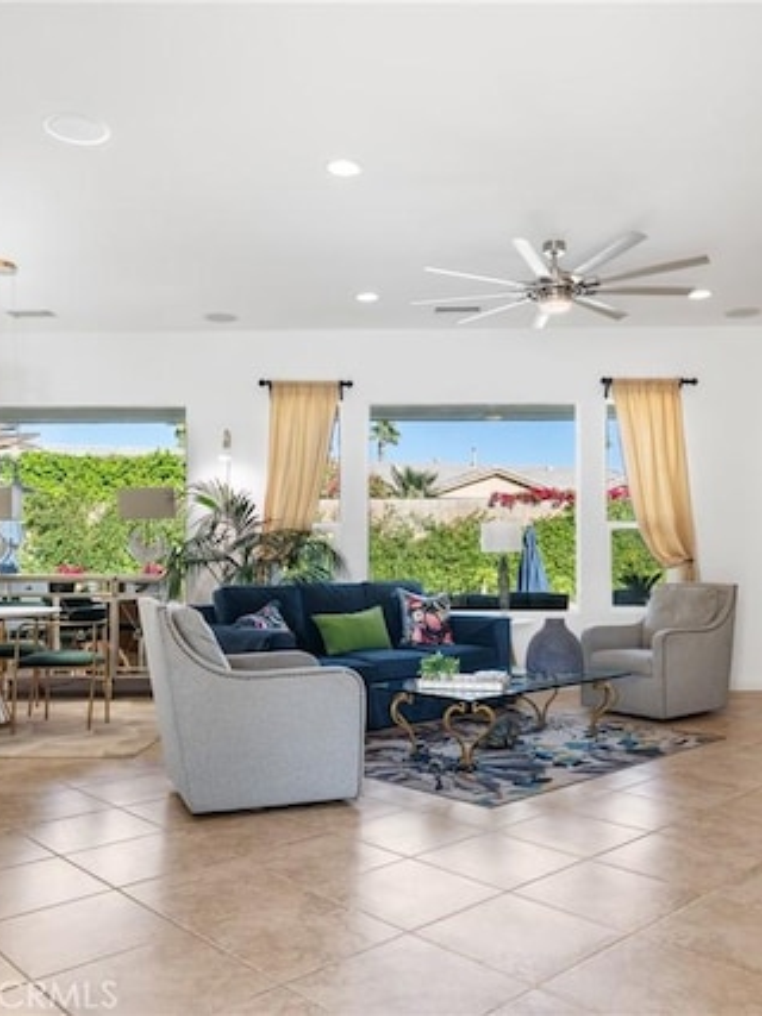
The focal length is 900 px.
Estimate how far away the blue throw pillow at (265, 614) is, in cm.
597.7
